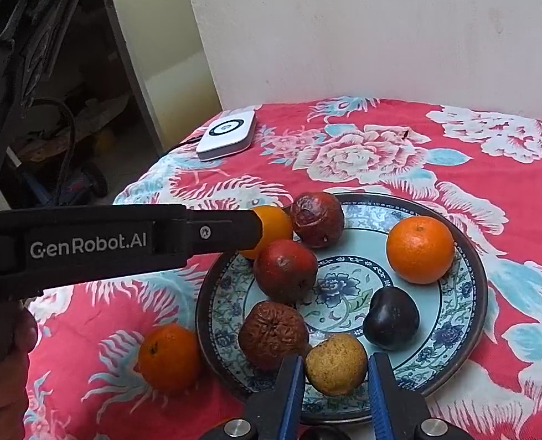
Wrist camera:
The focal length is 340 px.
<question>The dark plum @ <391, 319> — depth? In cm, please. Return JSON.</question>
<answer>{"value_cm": 12.7}</answer>
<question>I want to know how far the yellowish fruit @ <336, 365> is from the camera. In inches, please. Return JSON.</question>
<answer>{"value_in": 4.4}</answer>
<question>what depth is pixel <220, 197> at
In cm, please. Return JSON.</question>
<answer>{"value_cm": 29.2}</answer>
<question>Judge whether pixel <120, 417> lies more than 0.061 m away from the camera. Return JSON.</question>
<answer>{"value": true}</answer>
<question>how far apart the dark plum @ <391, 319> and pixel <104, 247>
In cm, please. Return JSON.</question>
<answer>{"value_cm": 10.9}</answer>
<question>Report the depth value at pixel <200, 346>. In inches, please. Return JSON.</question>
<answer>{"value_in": 6.1}</answer>
